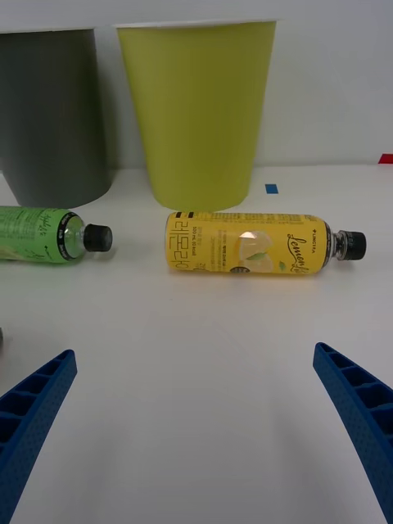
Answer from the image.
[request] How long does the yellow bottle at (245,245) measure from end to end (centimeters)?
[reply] Around 20.7 centimeters, longest side.
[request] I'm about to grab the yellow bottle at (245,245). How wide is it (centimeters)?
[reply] Around 6.4 centimeters, I'd say.
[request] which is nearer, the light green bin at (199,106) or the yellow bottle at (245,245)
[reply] Closer: the yellow bottle
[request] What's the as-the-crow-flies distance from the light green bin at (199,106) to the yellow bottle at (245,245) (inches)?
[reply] I'd say 7.1 inches.
